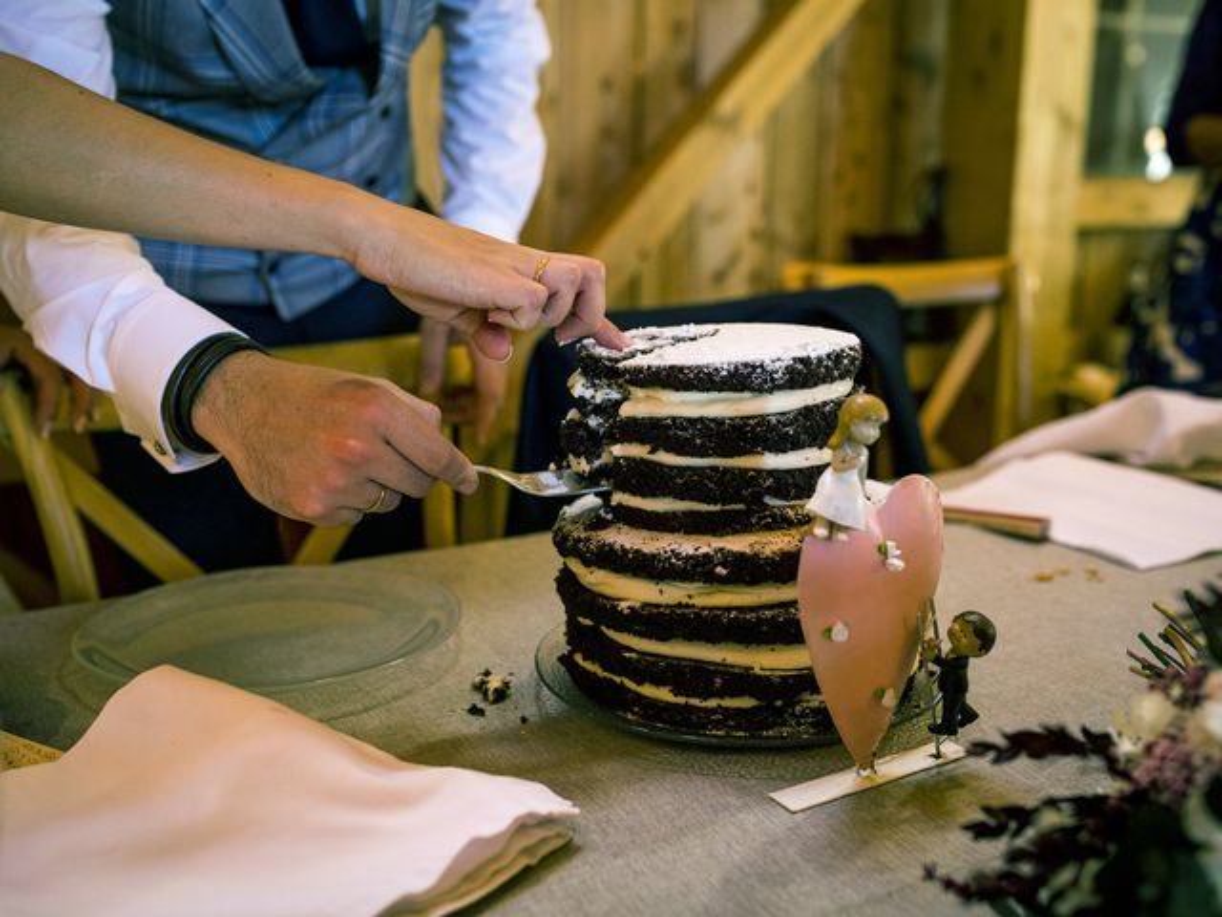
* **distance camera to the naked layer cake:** 74 cm
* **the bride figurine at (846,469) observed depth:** 67 cm
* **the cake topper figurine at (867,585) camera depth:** 68 cm
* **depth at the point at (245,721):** 69 cm
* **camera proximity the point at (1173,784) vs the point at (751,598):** the point at (1173,784)
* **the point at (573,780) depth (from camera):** 71 cm
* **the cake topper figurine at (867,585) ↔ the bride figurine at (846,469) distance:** 5 cm
